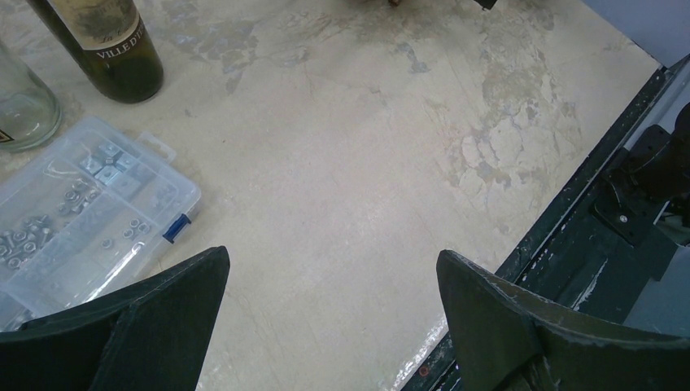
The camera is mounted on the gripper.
To be level with the bottle near (97,26), the gripper must still advance 222 millimeters.
With the gripper as reference, the bottle near (97,26) sits to the left.
